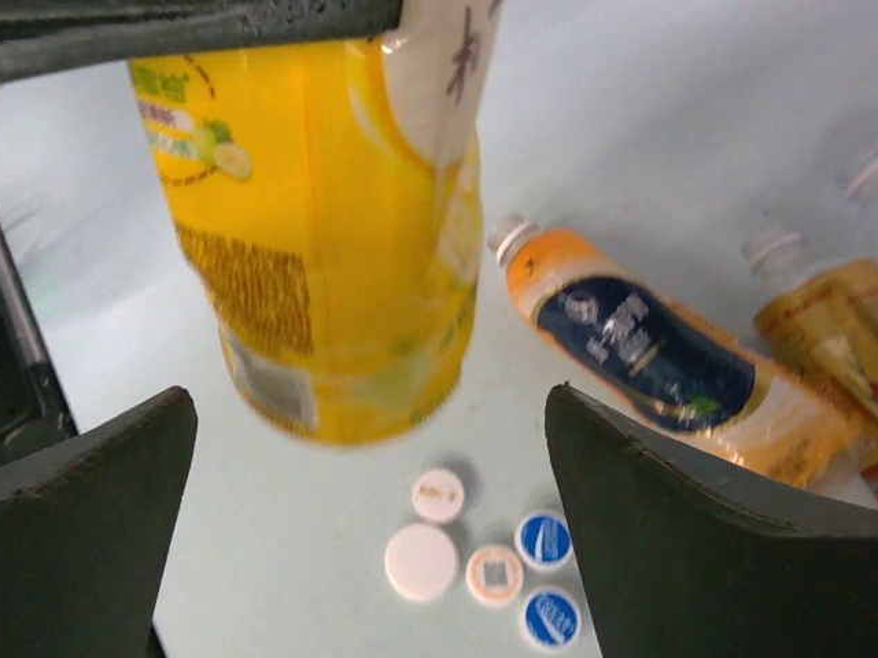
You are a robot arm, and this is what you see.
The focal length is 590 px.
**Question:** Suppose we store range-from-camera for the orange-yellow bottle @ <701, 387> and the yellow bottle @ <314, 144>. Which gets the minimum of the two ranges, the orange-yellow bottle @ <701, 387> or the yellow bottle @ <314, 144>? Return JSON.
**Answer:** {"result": "the yellow bottle"}

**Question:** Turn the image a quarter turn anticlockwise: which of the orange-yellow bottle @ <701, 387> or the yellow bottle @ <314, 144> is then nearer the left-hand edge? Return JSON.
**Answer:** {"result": "the yellow bottle"}

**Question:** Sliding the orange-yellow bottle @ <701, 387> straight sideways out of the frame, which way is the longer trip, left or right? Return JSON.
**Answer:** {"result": "left"}

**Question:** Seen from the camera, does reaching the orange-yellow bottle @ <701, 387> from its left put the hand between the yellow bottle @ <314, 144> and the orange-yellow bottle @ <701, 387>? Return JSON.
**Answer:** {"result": "yes"}

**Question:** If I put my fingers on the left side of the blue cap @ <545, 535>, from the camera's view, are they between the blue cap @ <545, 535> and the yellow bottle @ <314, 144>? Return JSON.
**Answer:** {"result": "yes"}

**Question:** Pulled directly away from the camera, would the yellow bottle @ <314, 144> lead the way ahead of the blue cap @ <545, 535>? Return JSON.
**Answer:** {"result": "no"}

